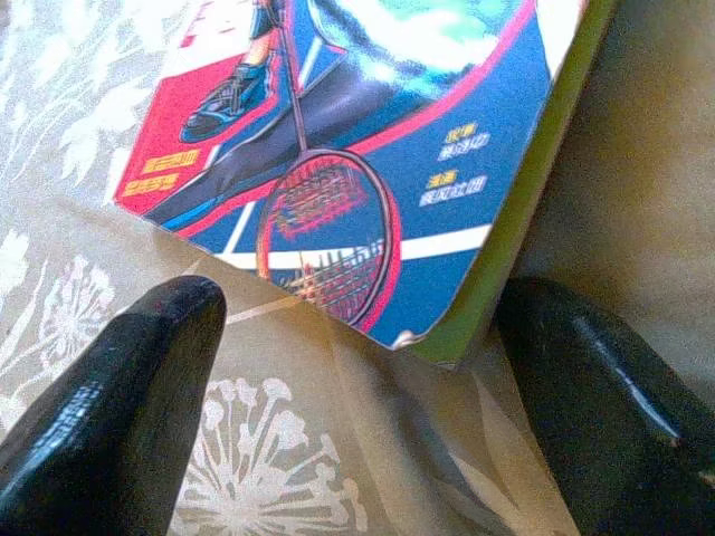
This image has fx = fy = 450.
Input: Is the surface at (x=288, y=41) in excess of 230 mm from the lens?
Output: no
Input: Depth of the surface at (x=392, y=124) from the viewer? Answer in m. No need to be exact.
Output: approx. 0.09 m
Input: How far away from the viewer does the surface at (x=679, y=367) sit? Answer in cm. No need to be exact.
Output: approx. 8 cm
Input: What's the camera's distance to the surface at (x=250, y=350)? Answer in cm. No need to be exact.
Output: approx. 13 cm
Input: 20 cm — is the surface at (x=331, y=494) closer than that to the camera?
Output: yes
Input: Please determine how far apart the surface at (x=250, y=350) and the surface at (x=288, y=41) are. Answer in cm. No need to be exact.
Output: approx. 8 cm
